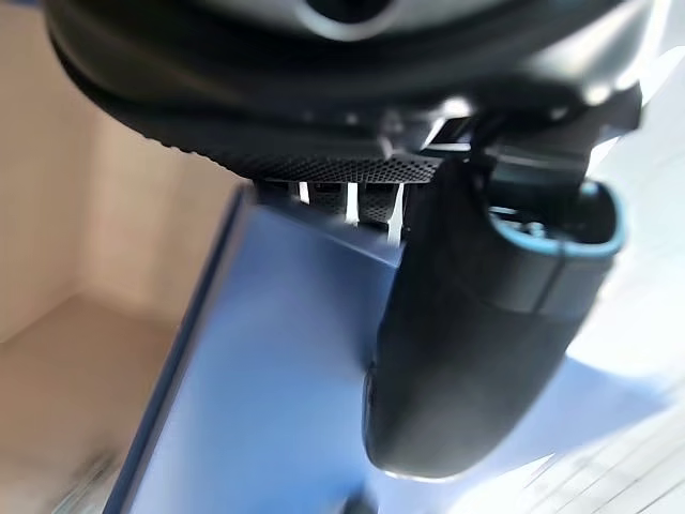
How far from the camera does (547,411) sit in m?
0.116

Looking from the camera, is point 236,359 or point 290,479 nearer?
point 236,359

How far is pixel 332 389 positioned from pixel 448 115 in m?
0.084

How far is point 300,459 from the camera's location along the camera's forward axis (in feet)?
0.417

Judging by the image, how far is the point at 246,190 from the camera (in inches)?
3.20

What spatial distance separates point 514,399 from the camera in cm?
6.2

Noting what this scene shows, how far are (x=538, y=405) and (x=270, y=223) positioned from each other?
11.1 centimetres

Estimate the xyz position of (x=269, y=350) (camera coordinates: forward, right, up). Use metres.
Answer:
(0.095, -0.026, -0.023)

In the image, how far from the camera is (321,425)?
0.109 metres

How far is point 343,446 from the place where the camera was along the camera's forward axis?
119mm

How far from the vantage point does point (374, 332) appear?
0.094 m

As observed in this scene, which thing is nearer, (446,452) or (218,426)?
(446,452)

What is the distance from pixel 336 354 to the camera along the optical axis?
9.7 centimetres

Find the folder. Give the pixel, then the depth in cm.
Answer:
(268, 396), 10.1 cm

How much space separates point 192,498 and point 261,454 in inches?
1.80

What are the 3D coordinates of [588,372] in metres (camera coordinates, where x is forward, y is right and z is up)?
(0.112, 0.080, -0.035)

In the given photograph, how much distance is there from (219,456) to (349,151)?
0.400ft

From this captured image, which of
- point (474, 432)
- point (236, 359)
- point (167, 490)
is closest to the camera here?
point (474, 432)
